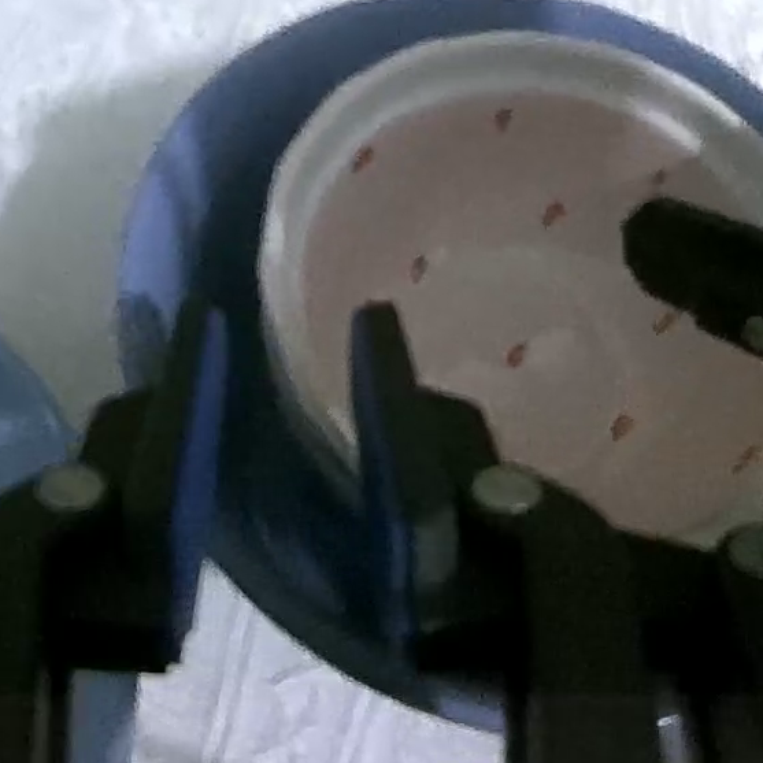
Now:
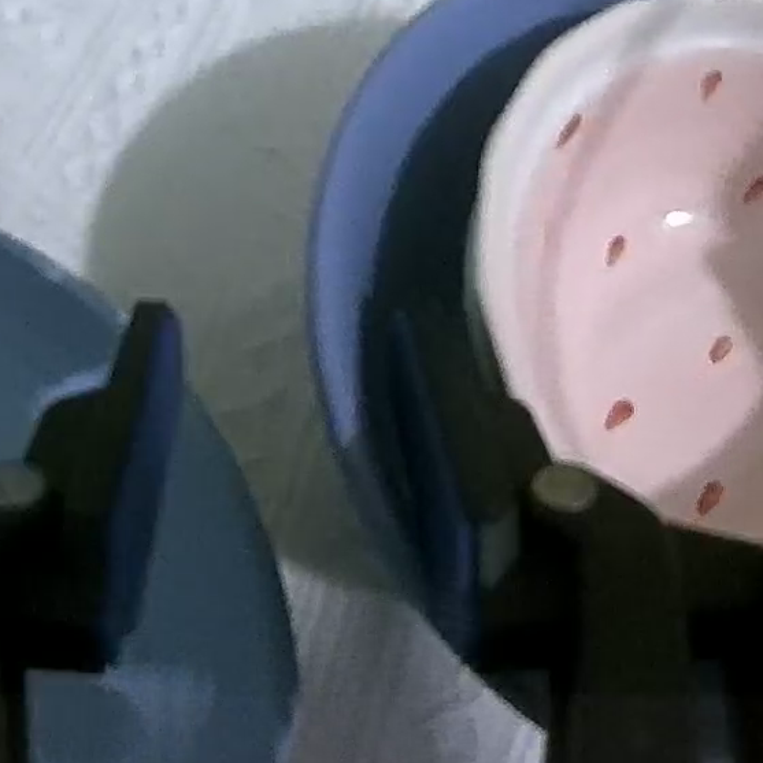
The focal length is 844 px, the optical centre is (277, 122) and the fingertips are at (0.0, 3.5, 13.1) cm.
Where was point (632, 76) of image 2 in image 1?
[422, 113]
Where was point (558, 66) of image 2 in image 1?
[344, 107]
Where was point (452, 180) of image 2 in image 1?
[251, 208]
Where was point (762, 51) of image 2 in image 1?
[551, 90]
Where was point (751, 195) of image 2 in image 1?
[548, 218]
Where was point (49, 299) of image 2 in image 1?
out of view
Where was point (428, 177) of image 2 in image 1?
[234, 206]
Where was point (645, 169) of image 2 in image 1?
[441, 196]
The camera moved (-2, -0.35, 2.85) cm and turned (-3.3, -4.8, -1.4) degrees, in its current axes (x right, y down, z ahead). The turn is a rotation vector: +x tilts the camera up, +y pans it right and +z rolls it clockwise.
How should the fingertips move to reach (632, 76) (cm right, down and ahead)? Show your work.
Match in image 1: (422, 113)
Lens distortion: too large to triangulate
Depth: about 15.2 cm
Right of the camera: about 6.8 cm
Down from the camera: about -0.9 cm
From the fingertips = (right, down, depth) - fingertips = (6.8, -0.9, 15.2) - (0.0, 3.5, 13.1) = (6.8, -4.4, 2.1) cm
Would the fingertips close on that exact spot? no
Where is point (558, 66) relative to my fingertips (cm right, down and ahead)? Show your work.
Match in image 1: (344, 107)
Lens distortion: too large to triangulate
Depth: about 14.0 cm
Right of the camera: about 4.8 cm
Down from the camera: about -1.0 cm
From the fingertips = (right, down, depth) - fingertips = (4.8, -1.0, 14.0) - (0.0, 3.5, 13.1) = (4.8, -4.5, 0.9) cm
Would the fingertips close on that exact spot? no
